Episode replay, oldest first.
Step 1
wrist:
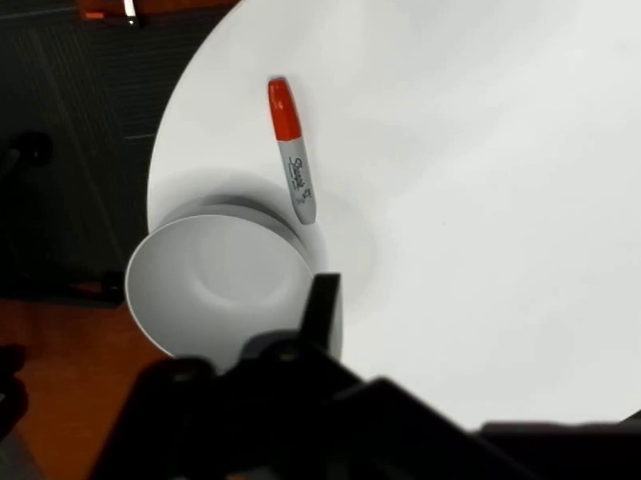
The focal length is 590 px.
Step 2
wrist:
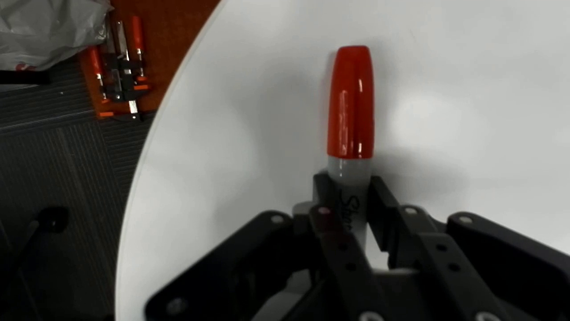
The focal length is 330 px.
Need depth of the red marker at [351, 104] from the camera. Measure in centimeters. 14.5
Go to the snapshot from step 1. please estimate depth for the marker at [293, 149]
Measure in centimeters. 52.3
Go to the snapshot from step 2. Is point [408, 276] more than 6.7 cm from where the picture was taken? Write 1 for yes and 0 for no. 1
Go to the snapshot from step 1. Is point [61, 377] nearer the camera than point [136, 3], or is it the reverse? point [136, 3]
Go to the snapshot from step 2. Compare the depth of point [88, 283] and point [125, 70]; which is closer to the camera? point [125, 70]
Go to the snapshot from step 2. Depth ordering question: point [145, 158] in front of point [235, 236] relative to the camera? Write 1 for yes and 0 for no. 0
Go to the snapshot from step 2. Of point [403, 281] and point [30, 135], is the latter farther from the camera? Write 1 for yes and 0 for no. 1
